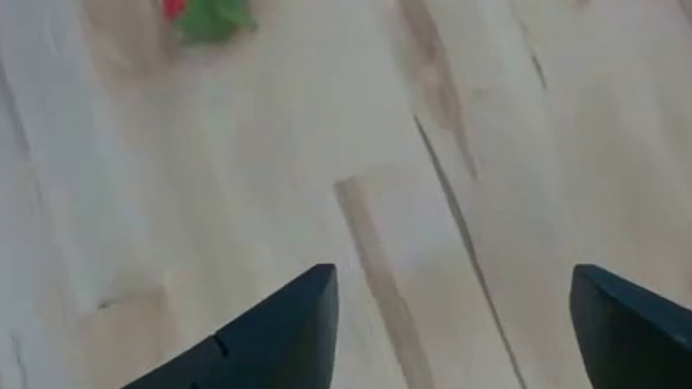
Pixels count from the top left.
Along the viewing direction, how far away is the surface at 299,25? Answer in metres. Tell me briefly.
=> The surface at 299,25 lies at roughly 0.248 metres from the camera.
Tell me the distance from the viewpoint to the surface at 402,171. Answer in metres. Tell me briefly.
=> From the lens, the surface at 402,171 is about 0.230 metres away.
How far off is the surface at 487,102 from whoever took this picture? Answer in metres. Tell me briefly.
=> The camera sees the surface at 487,102 at a depth of 0.223 metres.
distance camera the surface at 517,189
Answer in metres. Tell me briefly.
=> The depth of the surface at 517,189 is 0.217 metres.
